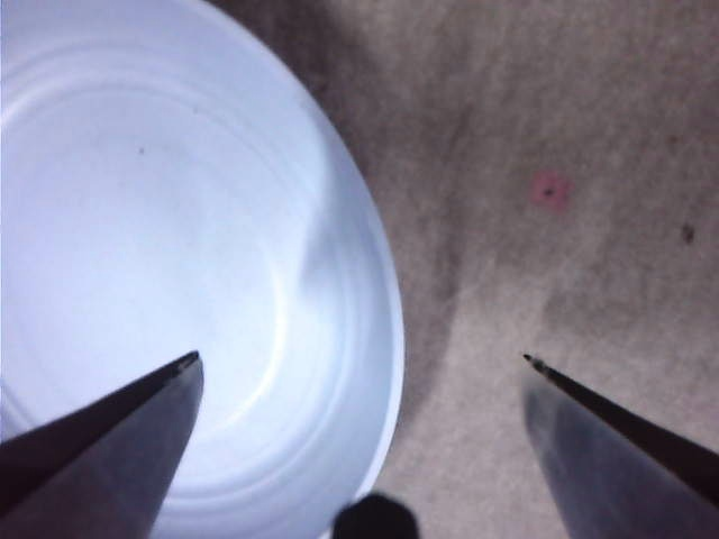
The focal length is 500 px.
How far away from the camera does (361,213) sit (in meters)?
0.148

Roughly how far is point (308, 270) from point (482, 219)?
0.189ft

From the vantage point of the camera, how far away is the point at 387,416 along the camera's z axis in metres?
0.152

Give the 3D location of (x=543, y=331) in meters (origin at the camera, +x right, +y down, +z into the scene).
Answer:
(0.053, 0.019, 0.154)

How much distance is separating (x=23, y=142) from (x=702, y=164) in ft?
0.707

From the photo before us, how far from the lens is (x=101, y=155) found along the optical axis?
0.568 ft

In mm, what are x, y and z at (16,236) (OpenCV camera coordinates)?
(-131, -12, 189)

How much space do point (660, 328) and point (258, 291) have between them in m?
0.124

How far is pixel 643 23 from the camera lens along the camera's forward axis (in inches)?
5.11

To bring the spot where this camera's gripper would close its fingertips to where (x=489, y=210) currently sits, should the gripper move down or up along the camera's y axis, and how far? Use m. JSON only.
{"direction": "up", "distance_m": 0.043}

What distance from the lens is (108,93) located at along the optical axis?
16.7cm

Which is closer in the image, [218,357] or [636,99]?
[636,99]

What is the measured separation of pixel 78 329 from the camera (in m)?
0.193

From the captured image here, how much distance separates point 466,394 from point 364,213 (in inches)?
2.68

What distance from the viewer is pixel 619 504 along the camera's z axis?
0.303 feet

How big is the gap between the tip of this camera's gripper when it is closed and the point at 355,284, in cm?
3.6

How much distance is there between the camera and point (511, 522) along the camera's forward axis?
170mm

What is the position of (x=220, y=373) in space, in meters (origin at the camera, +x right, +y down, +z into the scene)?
(-0.053, 0.038, 0.182)

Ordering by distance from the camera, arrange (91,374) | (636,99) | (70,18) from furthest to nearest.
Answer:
(91,374) > (70,18) > (636,99)

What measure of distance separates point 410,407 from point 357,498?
0.033 m

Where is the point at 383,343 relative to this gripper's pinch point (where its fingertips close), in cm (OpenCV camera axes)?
(0.5, -0.2, 2.8)

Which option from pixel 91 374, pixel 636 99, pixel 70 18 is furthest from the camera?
pixel 91 374

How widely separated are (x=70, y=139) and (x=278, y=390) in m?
0.112

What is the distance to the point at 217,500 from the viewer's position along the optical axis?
0.196 meters

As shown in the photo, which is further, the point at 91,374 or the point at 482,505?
the point at 91,374

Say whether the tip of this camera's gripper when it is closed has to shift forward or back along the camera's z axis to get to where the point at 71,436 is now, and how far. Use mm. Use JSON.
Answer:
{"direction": "back", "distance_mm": 49}

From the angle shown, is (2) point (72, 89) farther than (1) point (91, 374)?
No
